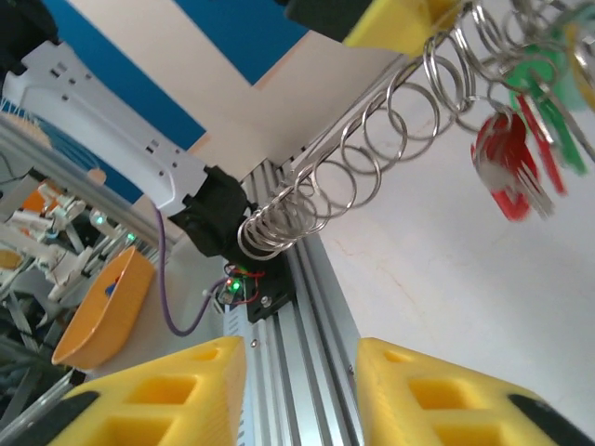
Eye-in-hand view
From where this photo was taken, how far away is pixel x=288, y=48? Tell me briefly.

Measured from the camera, pixel x=288, y=48 is 66.3 cm away.

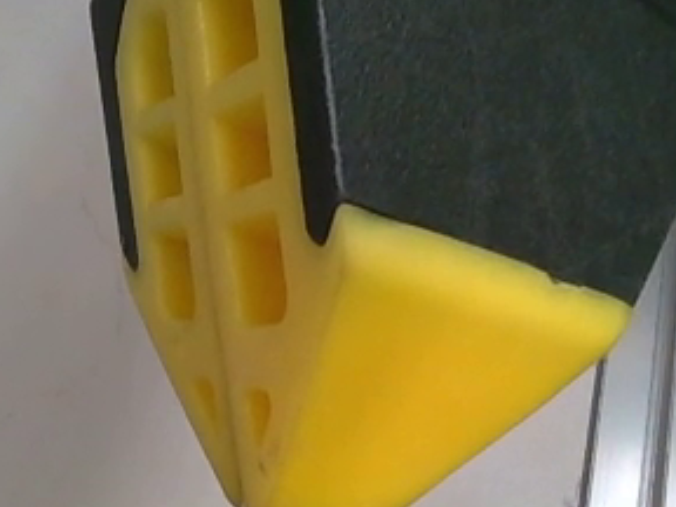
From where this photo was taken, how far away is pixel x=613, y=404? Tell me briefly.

Measured from the camera, pixel x=613, y=404 is 39.3 cm away.

